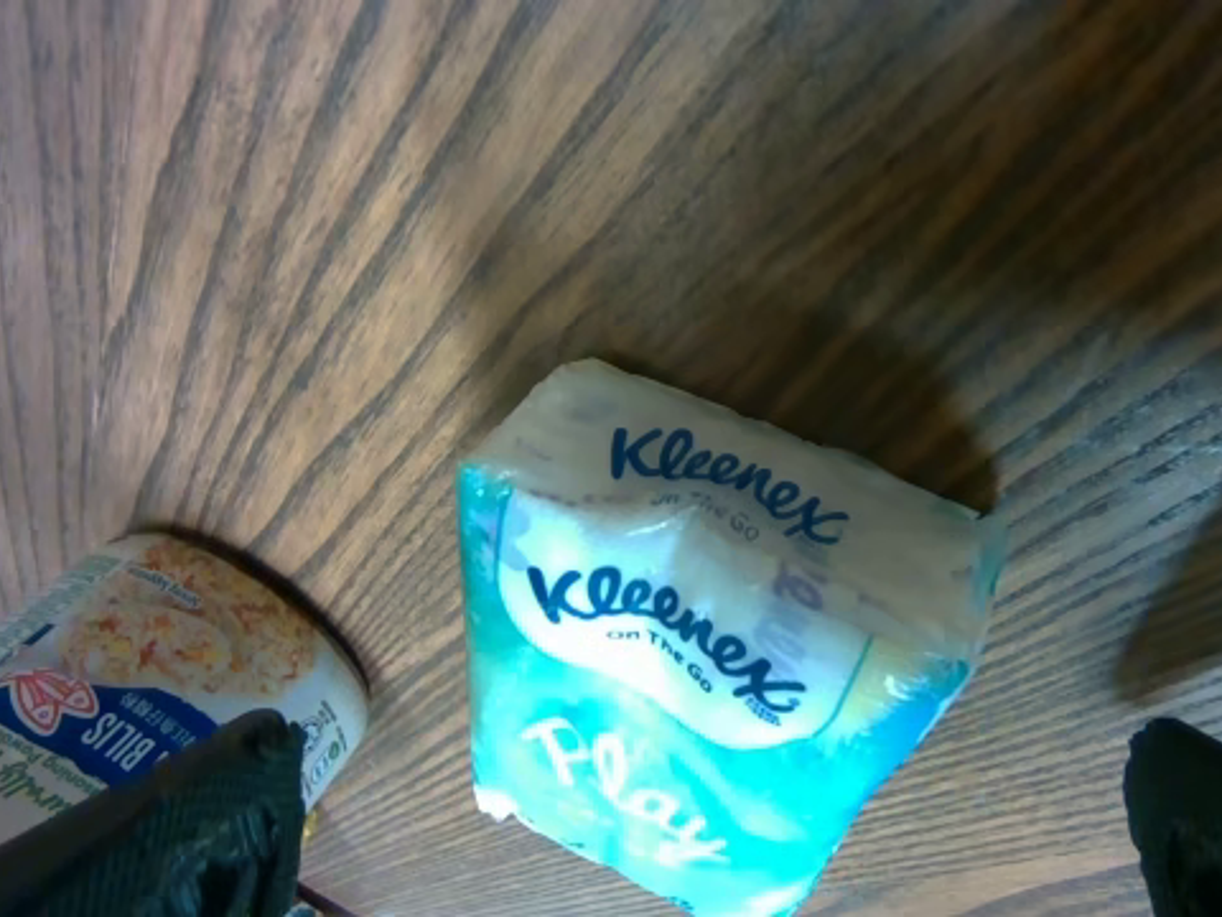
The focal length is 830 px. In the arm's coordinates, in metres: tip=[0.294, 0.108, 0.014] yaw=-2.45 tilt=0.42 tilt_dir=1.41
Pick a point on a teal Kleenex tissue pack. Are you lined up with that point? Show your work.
Teal Kleenex tissue pack: at (703, 668)
Where the gripper would land: (732, 757)
Error right in the image ≈ -0.002 m
Error up in the image ≈ 0.019 m
Image right, in the arm's axes = (cos(yaw), sin(yaw)) = (cos(-2.45), sin(-2.45)) = (-0.770, -0.638)
Image up, in the arm's axes = (-sin(yaw), cos(yaw)) = (0.638, -0.770)
Move = error right · image right + error up · image up = -0.002 · (-0.770, -0.638) + 0.019 · (0.638, -0.770) = (0.014, -0.013) m
Target = tip + move = (0.294, 0.108) + (0.014, -0.013) = (0.308, 0.095) m
Distance to move = √(0.014² + (-0.013)²) = 0.019 m
Lined up (within 0.02 m)? 0.019 < 0.02, so yes
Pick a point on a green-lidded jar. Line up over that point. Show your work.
Green-lidded jar: at (118, 701)
Where the gripper would land: (732, 757)
Error right in the image ≈ -0.105 m
Error up in the image ≈ -0.031 m, after correcting for the viewing angle (in raw pixels, the point is above the landing spot)
Image right, in the arm's axes = (cos(yaw), sin(yaw)) = (cos(-2.45), sin(-2.45)) = (-0.770, -0.638)
Image up, in the arm's axes = (-sin(yaw), cos(yaw)) = (0.638, -0.770)
Move = error right · image right + error up · image up = -0.105 · (-0.770, -0.638) + (-0.031) · (0.638, -0.770) = (0.061, 0.091) m
Target = tip + move = (0.294, 0.108) + (0.061, 0.091) = (0.355, 0.199) m
Distance to move = √(0.061² + 0.091²) = 0.110 m
Lined up to begin with (within 0.02 m)? 0.110 ≥ 0.02, so no
